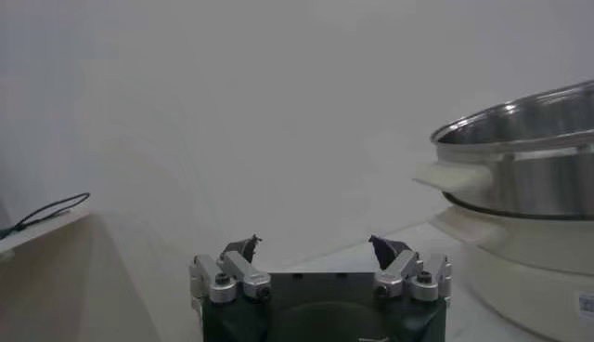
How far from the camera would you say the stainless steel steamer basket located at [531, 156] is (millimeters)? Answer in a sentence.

Looking through the camera, the stainless steel steamer basket located at [531, 156] is about 265 mm away.

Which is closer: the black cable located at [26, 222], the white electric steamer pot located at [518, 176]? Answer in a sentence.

In the depth comparison of the black cable located at [26, 222] and the white electric steamer pot located at [518, 176], the closer one is the white electric steamer pot.

